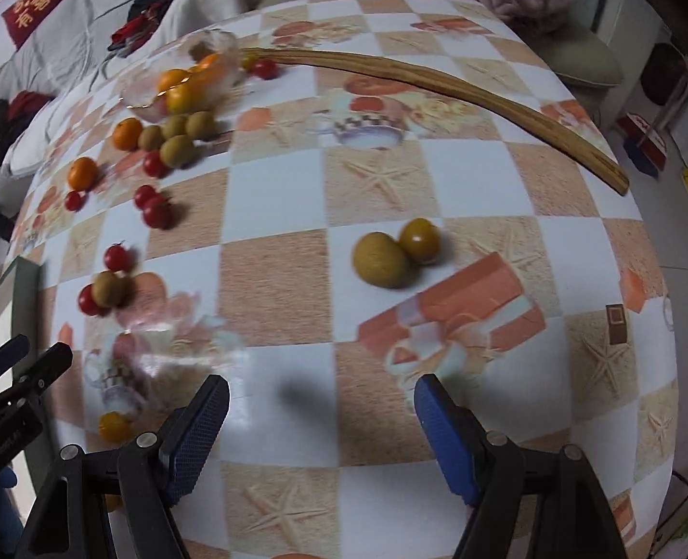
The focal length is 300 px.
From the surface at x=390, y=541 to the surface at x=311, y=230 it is 17.7 cm.
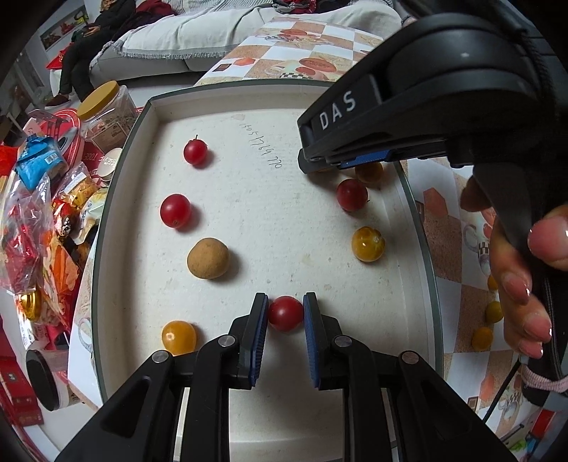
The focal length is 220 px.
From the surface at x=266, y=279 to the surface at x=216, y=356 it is 6.9 cm.
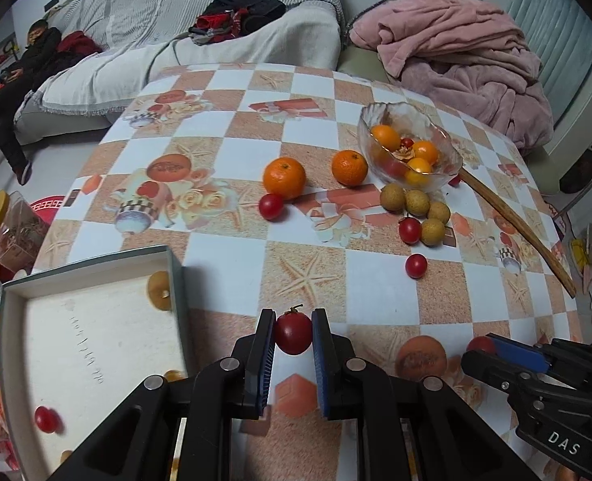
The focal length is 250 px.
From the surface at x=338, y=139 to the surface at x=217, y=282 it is 21.4 cm.
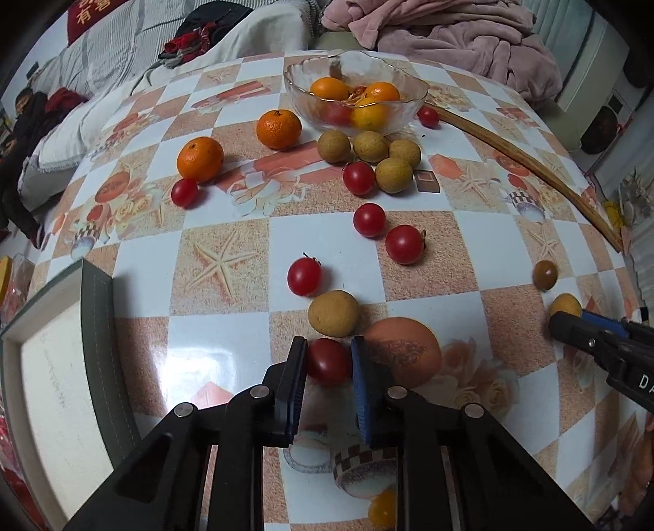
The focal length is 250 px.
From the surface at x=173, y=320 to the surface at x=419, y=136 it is 25.3 cm.
